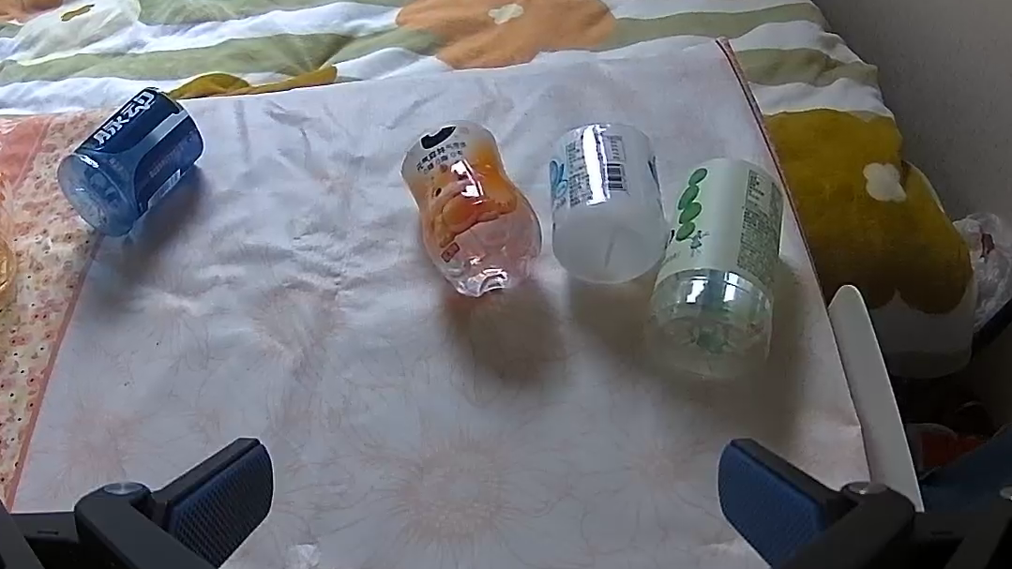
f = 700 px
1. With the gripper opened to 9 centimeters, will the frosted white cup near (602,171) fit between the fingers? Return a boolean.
True
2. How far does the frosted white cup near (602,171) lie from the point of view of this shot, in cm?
36 centimeters
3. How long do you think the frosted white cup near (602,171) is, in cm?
9 centimeters
